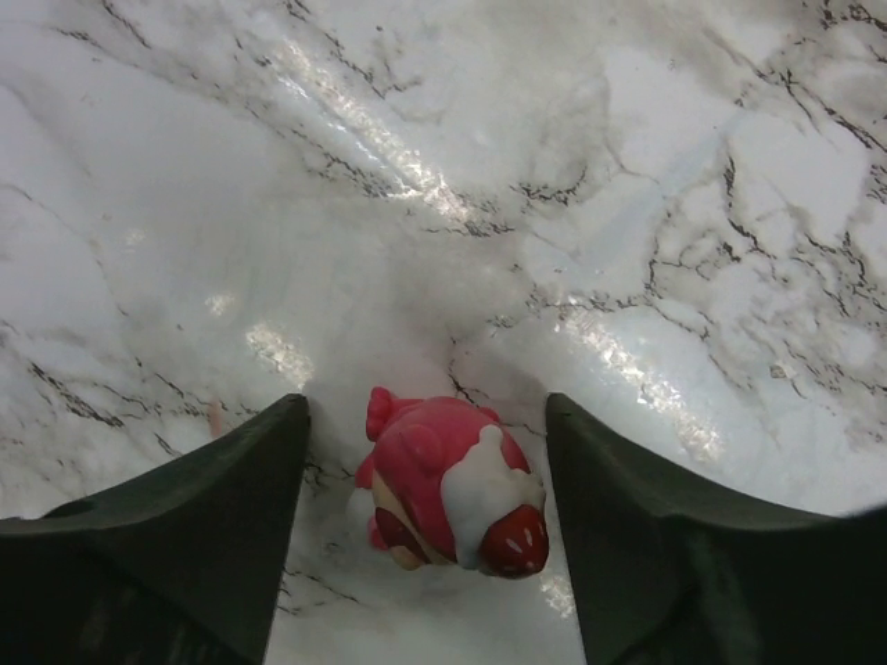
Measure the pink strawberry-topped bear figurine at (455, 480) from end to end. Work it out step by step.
Physical size: about 3.7 cm
Endpoints: (448, 562), (462, 401)
Size in the image = sqrt((462 - 448)^2 + (562 - 401)^2) = 162 px
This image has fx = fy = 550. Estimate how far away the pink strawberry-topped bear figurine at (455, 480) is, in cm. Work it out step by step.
Depth = focal length * physical size / size in the image = 550 * 3.7 / 162 = 12.6 cm
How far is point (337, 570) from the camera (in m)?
0.159
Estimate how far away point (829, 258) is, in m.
0.153
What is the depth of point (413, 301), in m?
0.153
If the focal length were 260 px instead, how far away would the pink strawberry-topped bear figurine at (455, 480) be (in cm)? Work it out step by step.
Depth = focal length * physical size / size in the image = 260 * 3.7 / 162 = 5.9 cm
